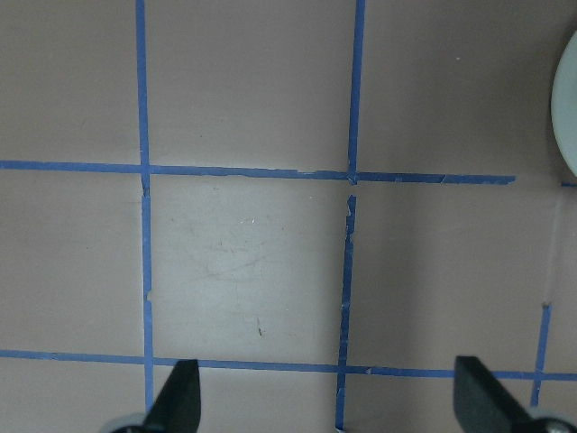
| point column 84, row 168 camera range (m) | 0.488 |
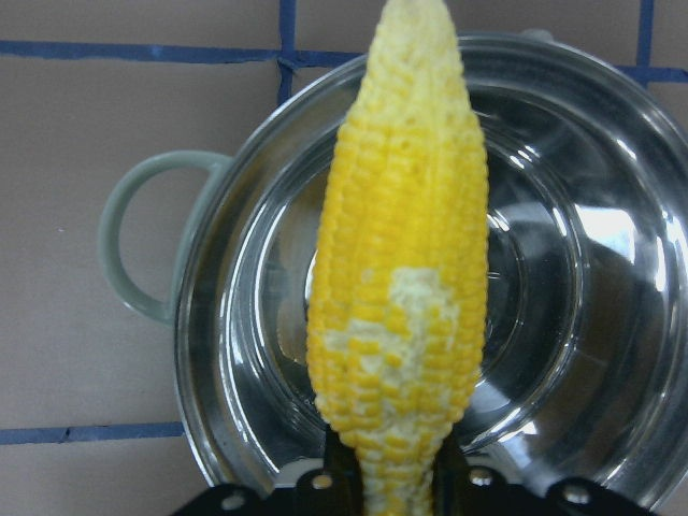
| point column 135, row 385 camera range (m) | 0.326 |
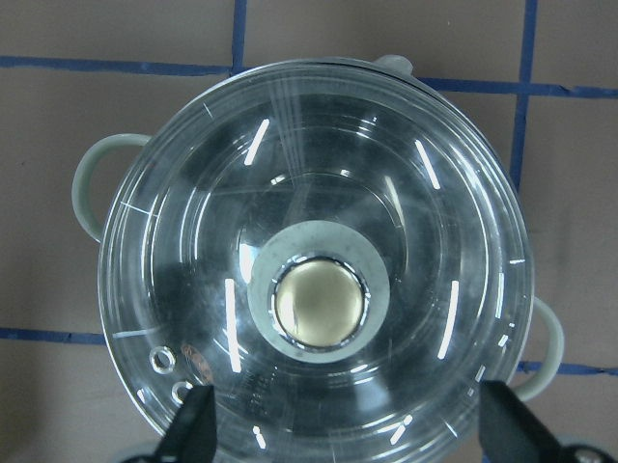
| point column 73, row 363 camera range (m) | 0.406 |
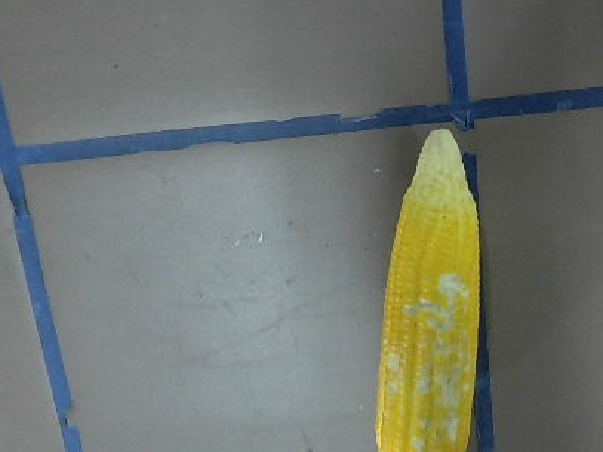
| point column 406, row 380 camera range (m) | 0.340 |
